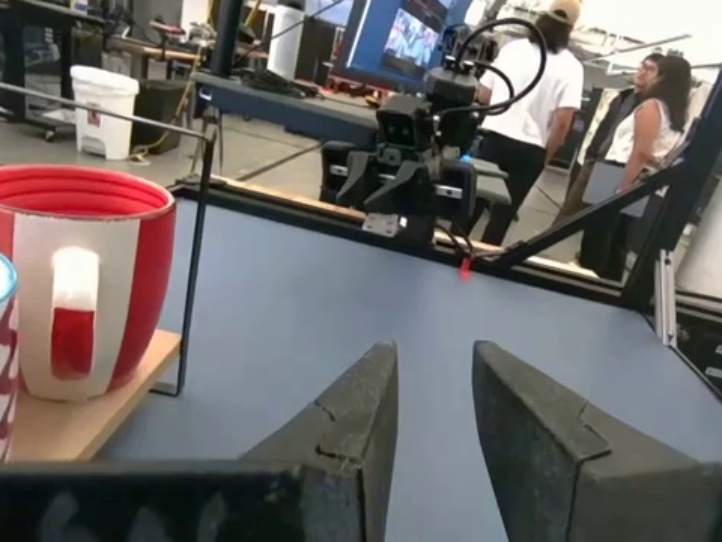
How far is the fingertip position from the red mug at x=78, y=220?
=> 175 mm
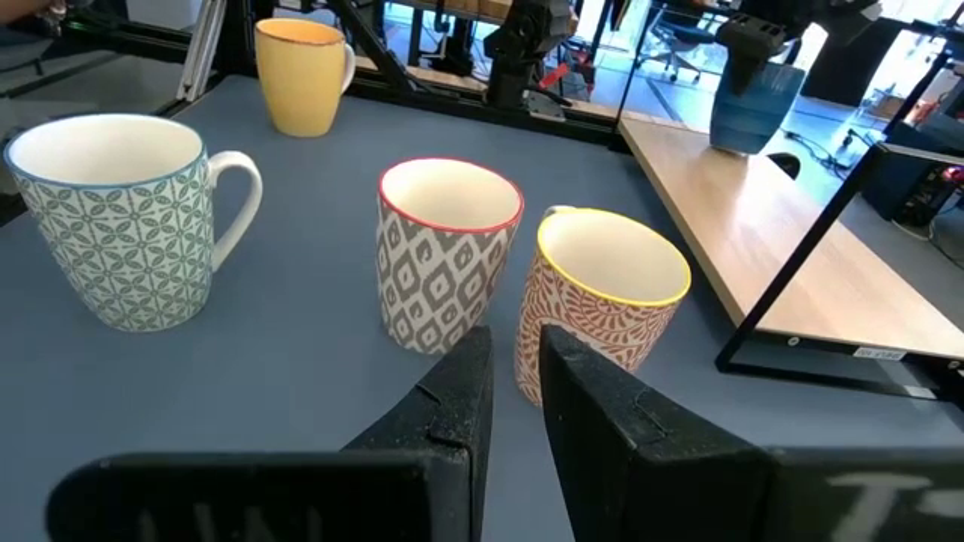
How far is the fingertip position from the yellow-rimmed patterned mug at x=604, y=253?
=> 184 mm
